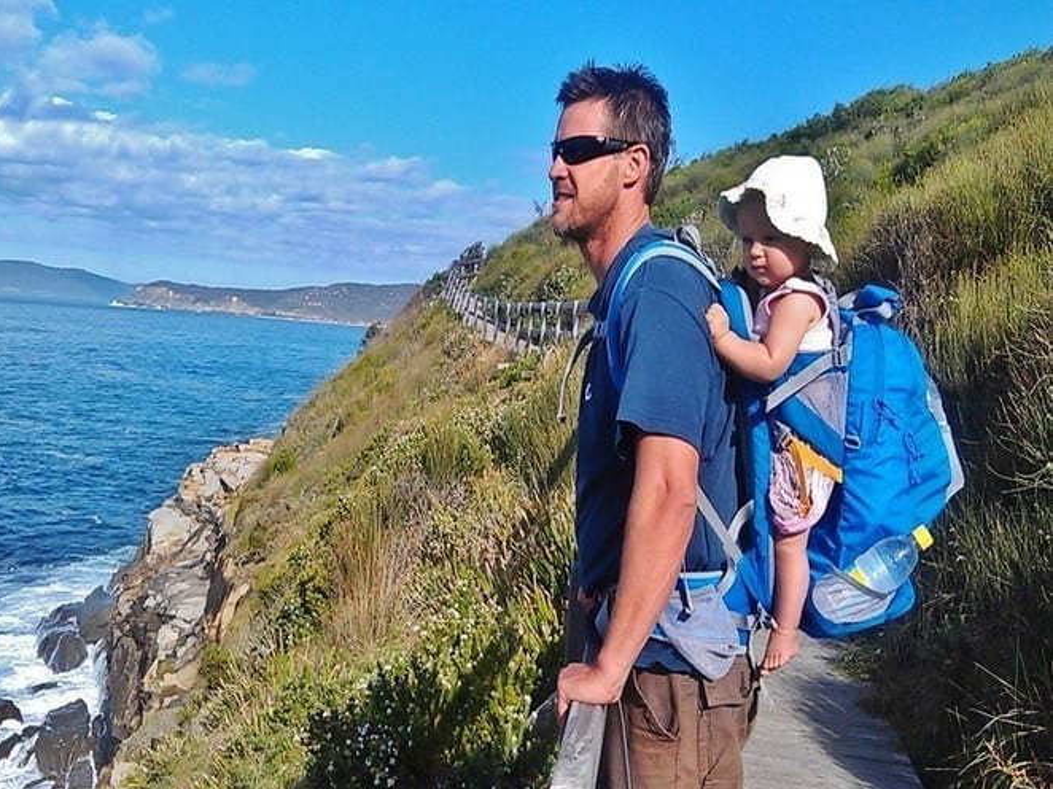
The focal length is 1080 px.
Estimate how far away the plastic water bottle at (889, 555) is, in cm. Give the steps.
Endpoints: (861, 587), (928, 528)
True size ~ 18.9 cm
Size in the image = sqrt((928 - 861)**2 + (587 - 528)**2) = 89 px
Distance from the camera = focal length * true size / size in the image = 1080 * 18.9 / 89 = 229.3 cm
